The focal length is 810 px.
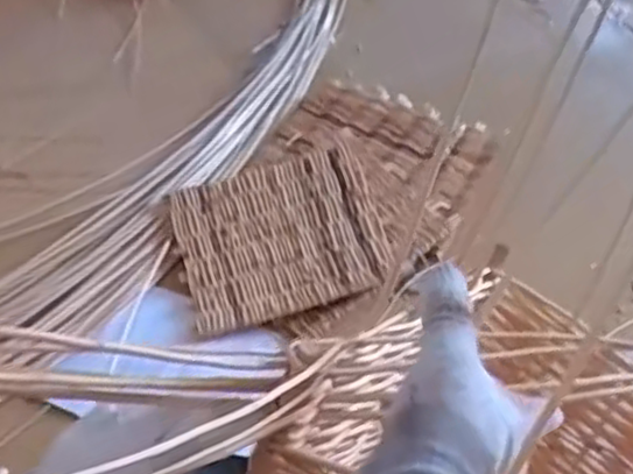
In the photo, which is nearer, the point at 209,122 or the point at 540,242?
the point at 209,122

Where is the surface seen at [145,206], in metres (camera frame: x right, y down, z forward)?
(-0.256, -0.045, 1.204)

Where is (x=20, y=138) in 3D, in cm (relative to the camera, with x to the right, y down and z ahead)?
(-48.6, -16.3, 131.5)

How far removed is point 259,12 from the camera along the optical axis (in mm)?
1682

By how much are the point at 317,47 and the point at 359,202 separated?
432mm

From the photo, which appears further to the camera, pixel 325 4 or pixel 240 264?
pixel 325 4

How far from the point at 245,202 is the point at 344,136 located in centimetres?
20.1

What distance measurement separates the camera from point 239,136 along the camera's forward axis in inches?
52.65

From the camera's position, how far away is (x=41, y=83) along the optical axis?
4.633 feet

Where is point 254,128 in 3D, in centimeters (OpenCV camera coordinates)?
(-10.4, -18.1, 135.6)

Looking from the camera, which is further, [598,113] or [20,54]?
[598,113]

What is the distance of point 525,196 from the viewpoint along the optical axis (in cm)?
171.8

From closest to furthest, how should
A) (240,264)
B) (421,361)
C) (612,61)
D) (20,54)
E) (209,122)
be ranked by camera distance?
(421,361)
(240,264)
(209,122)
(20,54)
(612,61)

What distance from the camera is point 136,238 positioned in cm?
116.8

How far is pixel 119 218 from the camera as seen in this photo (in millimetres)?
1196

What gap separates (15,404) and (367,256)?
1.652 ft

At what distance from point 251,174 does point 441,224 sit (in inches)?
11.48

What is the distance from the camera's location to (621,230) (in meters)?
1.60

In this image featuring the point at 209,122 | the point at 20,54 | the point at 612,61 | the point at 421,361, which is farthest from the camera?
the point at 612,61

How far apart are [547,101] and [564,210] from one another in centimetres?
22.7

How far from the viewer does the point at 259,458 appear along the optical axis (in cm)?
44.9

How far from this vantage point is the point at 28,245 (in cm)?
118.2

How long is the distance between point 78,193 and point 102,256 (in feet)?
0.47
